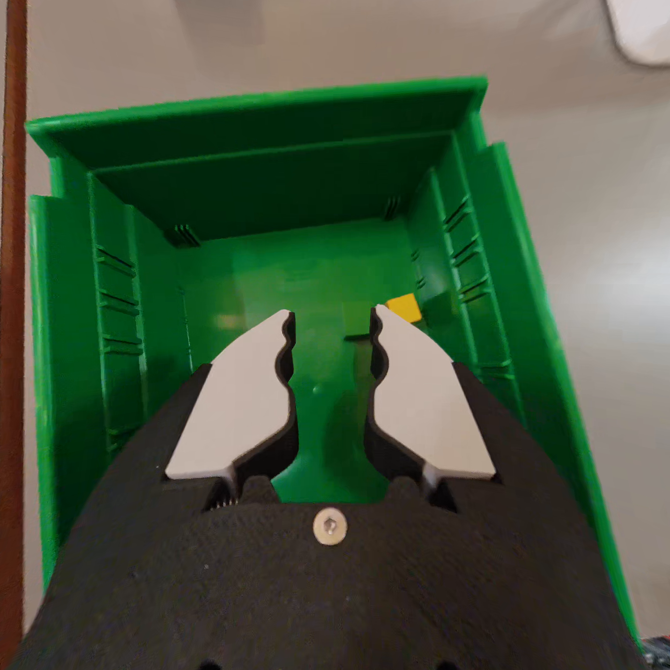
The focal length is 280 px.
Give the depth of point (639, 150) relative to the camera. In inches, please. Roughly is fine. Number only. 10
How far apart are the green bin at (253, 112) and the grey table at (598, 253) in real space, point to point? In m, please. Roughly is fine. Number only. 0.29
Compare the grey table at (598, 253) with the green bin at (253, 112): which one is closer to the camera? green bin
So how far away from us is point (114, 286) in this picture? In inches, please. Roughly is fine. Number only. 6
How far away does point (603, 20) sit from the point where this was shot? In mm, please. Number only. 269
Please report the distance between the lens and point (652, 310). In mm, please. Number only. 235
